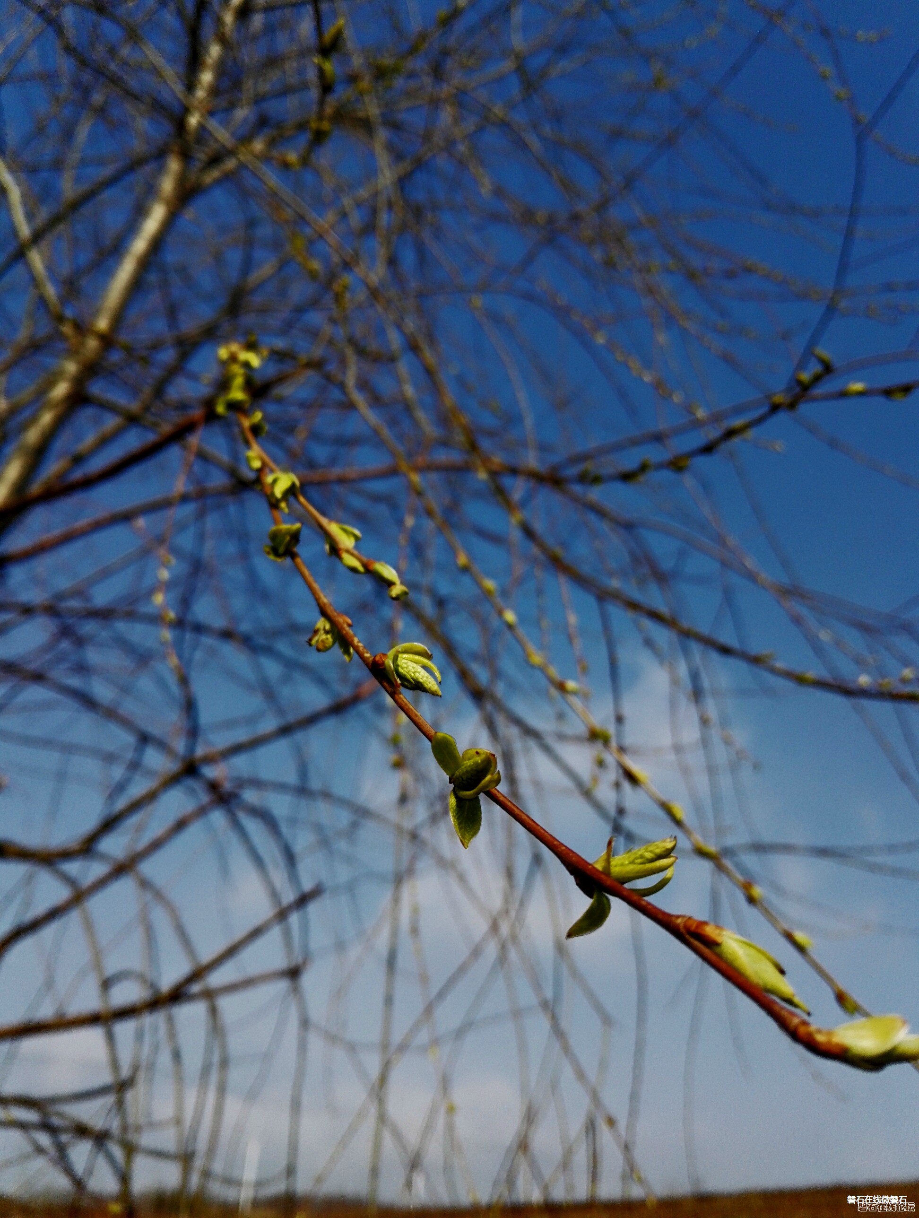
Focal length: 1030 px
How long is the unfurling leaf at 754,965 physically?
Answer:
approx. 17 mm
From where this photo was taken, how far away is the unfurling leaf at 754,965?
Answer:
approx. 132 mm
